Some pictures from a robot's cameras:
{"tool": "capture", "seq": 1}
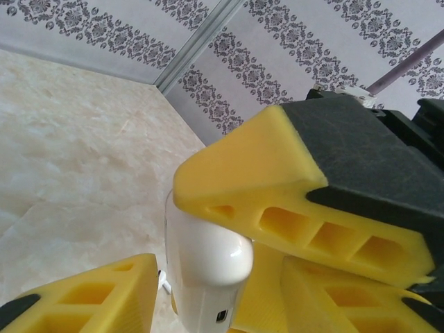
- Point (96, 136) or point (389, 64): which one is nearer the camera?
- point (96, 136)
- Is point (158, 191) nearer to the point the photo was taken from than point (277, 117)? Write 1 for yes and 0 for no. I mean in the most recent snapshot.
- 0
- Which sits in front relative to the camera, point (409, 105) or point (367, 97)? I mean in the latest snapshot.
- point (367, 97)
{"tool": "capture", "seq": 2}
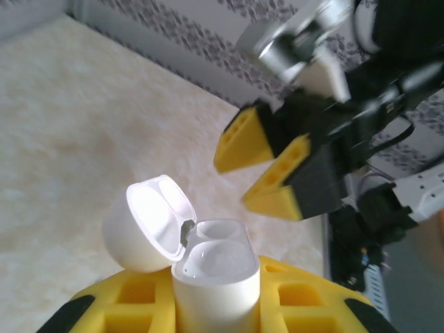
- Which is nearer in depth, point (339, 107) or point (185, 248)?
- point (185, 248)
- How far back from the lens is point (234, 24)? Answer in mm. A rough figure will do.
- about 622 millimeters
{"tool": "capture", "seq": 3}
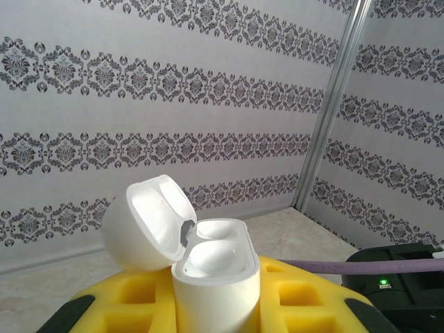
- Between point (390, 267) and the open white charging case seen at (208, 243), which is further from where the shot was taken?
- point (390, 267)
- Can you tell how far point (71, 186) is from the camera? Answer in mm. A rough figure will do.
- about 489 millimeters
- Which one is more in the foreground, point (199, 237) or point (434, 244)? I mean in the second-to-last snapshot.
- point (199, 237)
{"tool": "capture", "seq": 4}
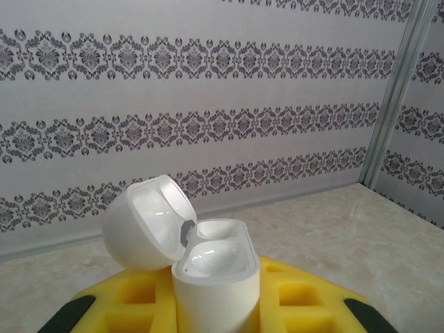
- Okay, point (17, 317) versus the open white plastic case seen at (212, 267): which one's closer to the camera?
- the open white plastic case seen at (212, 267)
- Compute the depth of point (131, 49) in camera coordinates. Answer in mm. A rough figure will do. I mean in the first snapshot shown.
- about 625 millimeters
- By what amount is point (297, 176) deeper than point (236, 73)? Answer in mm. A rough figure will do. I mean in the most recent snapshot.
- about 195 millimeters
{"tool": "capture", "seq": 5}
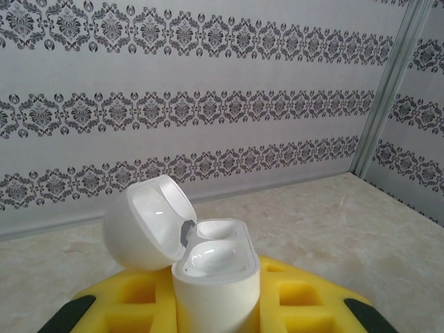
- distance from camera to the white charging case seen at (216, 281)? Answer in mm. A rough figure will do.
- about 63 millimeters
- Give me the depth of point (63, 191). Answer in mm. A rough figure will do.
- about 507 millimeters
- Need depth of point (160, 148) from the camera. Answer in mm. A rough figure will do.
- about 552 millimeters
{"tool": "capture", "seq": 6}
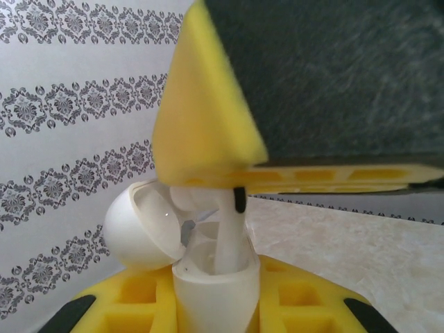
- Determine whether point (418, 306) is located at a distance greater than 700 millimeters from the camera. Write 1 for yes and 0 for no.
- 0
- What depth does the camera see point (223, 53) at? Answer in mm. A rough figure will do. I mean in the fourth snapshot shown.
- about 527 millimeters
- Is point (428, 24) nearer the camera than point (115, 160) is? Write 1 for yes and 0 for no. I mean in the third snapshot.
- 0
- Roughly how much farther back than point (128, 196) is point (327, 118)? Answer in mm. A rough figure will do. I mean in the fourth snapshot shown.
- about 642 millimeters
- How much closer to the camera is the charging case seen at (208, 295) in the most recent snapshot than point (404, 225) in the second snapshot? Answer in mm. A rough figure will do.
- 376 millimeters
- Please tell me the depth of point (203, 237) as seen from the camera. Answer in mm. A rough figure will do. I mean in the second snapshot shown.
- about 81 millimeters
